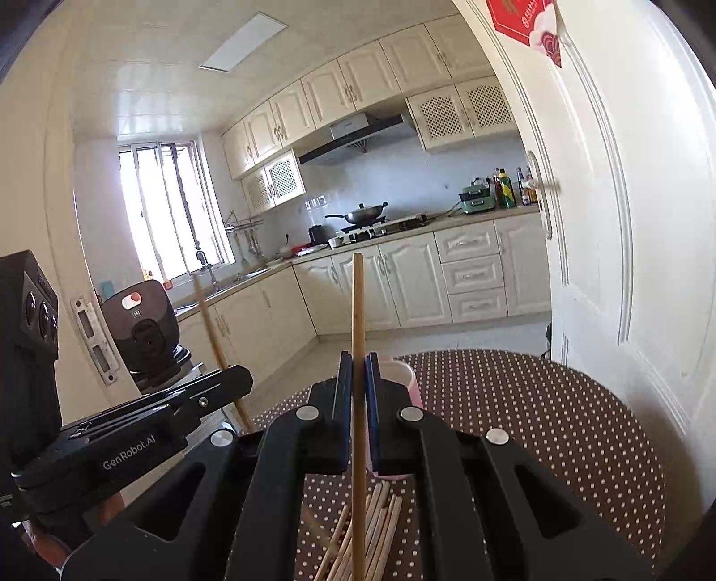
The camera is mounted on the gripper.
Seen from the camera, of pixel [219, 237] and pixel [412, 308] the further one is pixel [219, 237].
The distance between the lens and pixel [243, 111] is 202 cm.
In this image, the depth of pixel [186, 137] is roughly 198 cm.
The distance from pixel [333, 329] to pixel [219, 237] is 135 cm.
